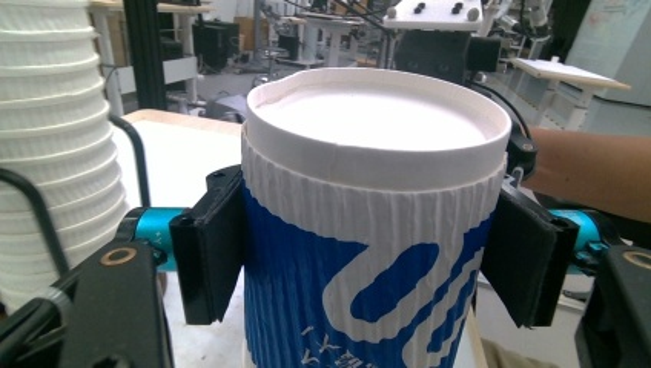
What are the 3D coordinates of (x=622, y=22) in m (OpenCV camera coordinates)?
(3.231, -1.741, 3.591)

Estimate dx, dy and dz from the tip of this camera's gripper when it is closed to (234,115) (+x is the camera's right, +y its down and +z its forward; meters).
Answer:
(-0.528, -0.390, 1.792)

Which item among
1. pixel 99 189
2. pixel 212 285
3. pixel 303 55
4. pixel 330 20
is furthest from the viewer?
pixel 303 55

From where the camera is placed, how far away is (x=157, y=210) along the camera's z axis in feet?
0.269

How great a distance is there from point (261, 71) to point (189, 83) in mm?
1418

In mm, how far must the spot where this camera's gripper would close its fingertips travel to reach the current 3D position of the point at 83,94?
157

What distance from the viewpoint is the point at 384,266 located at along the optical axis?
6.6 cm

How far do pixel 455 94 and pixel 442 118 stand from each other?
1.6 cm

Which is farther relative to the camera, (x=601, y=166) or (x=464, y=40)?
(x=601, y=166)

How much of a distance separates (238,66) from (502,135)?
4.118m

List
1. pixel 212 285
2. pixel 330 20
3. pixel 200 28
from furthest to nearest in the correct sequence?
pixel 200 28 > pixel 330 20 > pixel 212 285

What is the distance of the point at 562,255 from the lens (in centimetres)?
6.9

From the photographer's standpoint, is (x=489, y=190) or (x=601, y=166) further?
(x=601, y=166)

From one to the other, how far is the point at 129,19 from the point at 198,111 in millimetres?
1293

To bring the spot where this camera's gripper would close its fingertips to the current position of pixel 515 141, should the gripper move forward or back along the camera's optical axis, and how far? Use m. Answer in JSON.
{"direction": "forward", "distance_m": 0.061}

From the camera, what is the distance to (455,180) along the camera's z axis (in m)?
0.063

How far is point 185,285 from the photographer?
74 millimetres

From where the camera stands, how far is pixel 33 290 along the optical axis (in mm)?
192

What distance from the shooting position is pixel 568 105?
2967 mm

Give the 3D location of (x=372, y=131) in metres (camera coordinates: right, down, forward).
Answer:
(0.010, -0.011, 0.070)

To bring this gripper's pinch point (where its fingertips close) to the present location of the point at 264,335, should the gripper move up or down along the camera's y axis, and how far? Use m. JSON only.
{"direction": "down", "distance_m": 0.032}

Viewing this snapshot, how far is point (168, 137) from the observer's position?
529 millimetres

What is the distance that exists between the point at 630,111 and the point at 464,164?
16.418 feet

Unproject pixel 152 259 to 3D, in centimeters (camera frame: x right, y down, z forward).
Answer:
(-3.4, 1.5, 6.5)

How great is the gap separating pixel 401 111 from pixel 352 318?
0.168 feet

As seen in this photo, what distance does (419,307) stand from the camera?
71 mm

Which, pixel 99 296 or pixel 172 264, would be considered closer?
pixel 99 296
